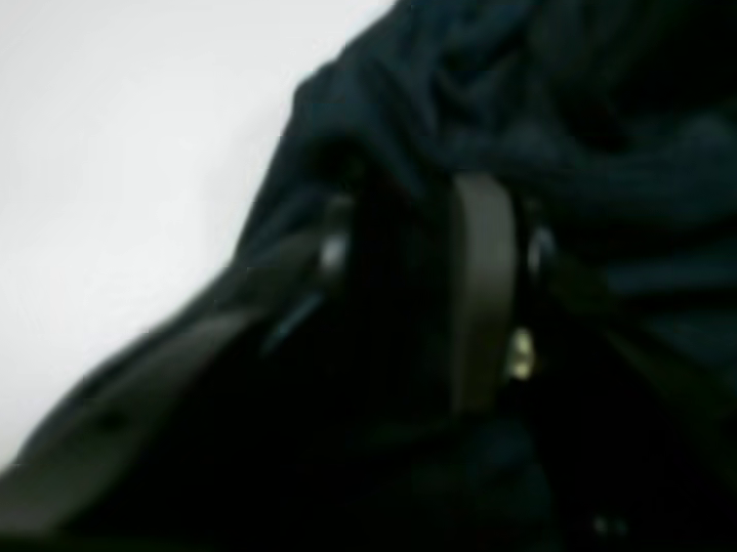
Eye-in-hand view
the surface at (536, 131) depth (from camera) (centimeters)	11.7
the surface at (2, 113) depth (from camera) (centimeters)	11.4
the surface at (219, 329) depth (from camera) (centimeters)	7.9
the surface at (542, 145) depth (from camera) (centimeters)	11.6
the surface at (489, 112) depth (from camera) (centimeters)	11.6
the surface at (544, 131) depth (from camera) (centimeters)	11.7
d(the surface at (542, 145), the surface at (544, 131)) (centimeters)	0.3
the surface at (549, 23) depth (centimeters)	11.7
